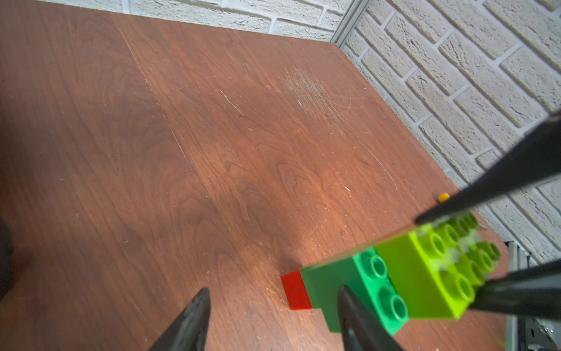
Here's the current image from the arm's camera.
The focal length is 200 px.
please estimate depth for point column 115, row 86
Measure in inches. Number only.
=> 9.1
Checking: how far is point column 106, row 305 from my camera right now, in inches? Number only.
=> 5.7
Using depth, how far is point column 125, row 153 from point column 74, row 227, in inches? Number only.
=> 3.0
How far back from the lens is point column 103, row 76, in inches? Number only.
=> 9.1
